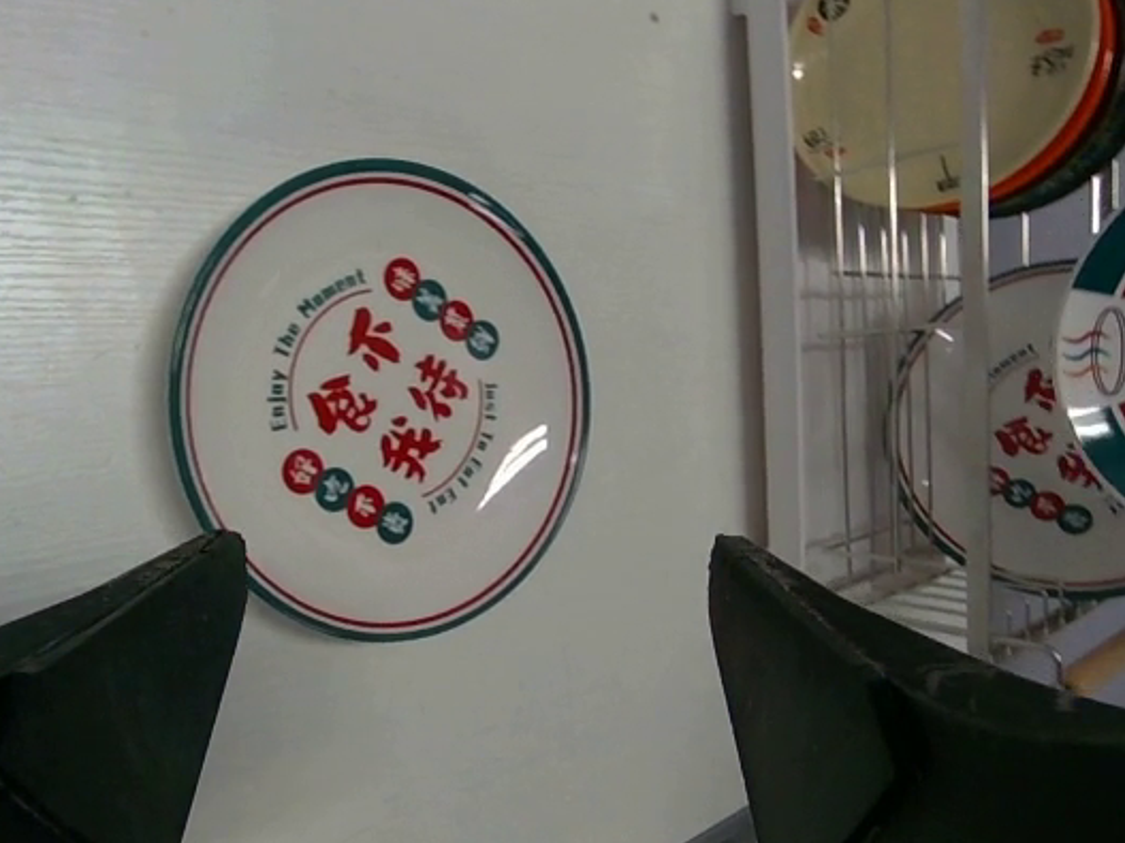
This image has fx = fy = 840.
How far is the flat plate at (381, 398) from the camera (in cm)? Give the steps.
Actual size ~ 20.1 cm
Opposite edges: (361, 634), (400, 162)
Apparent size = sqrt((400 - 361)**2 + (634 - 162)**2) = 474 px
Depth = focal length * actual size / apparent size = 840 * 20.1 / 474 = 35.6 cm
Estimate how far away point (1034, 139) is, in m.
0.415
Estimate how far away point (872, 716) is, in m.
0.081
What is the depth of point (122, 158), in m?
0.299
